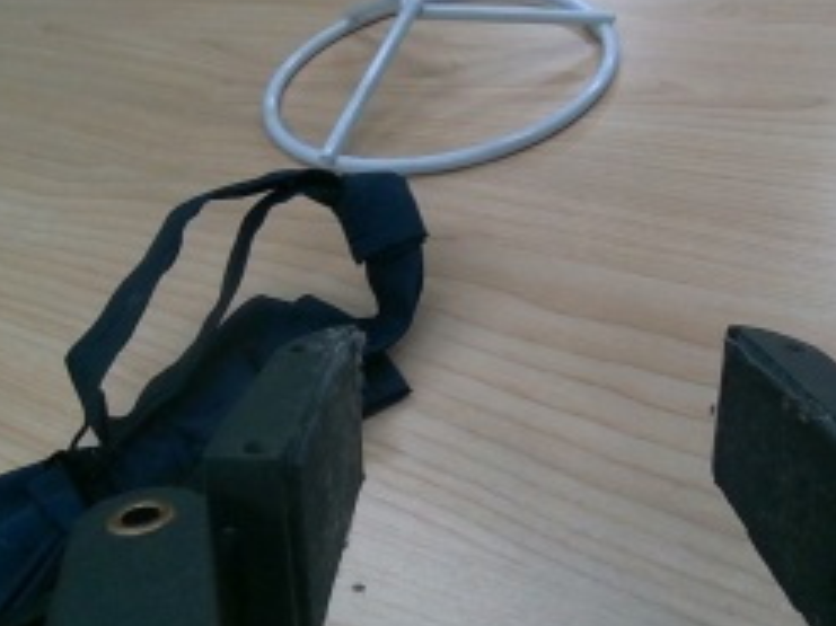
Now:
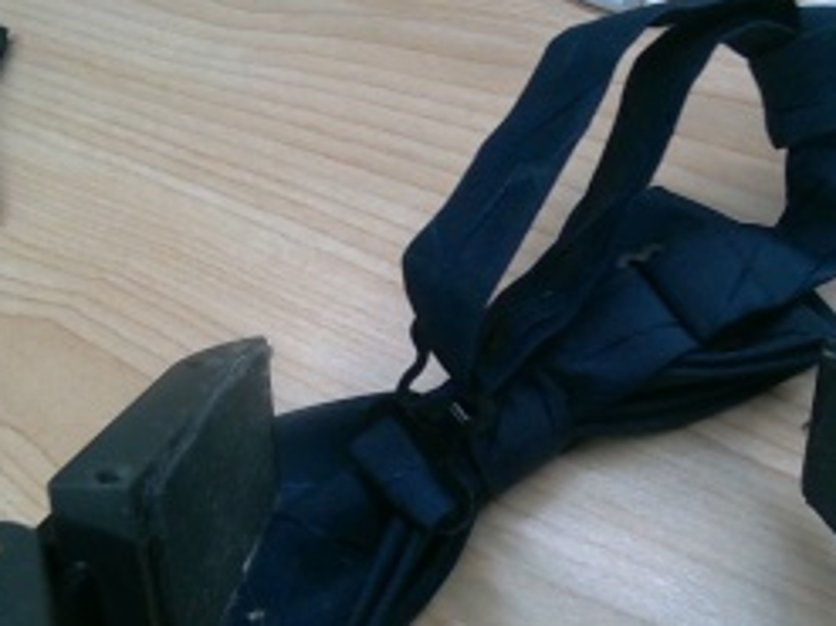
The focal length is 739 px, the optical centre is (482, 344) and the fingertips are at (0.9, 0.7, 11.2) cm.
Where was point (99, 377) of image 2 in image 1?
out of view
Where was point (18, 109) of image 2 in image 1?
out of view
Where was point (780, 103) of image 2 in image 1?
[350, 234]
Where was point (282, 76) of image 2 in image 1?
[76, 231]
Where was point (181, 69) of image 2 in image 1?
[2, 230]
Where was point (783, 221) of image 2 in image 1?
[379, 314]
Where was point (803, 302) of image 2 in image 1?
[376, 367]
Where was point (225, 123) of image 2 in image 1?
[26, 270]
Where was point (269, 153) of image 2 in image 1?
[54, 291]
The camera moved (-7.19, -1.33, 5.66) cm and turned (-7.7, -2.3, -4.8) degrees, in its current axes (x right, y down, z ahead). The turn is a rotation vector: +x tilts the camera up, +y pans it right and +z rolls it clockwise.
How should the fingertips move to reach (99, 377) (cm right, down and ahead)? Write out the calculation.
Match in image 1: out of view, so can't triangulate
Depth ≈ 14.2 cm
Right of the camera = (x − centre x) × depth ÷ focal length = (99 − 482) × 14.2 ÷ 739 = -7.4 cm
Down from the camera = (y − centre y) × depth ÷ focal length = (377 − 344) × 14.2 ÷ 739 = 0.6 cm
From the fingertips = (right, down, depth) − fingertips = (-7.4, 0.6, 14.2) − (0.9, 0.7, 11.2) = (-8.3, -0.1, 3.0) cm
Between the fingers? no
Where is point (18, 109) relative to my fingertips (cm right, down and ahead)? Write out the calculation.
Match in image 1: out of view, so can't triangulate
Depth ≈ 20.1 cm
Right of the camera ≈ -12.8 cm
Down from the camera ≈ -6.5 cm
From the fingertips = (right, down, depth) − fingertips = (-12.8, -6.5, 20.1) − (0.9, 0.7, 11.2) = (-13.7, -7.2, 8.9) cm
Between the fingers? no
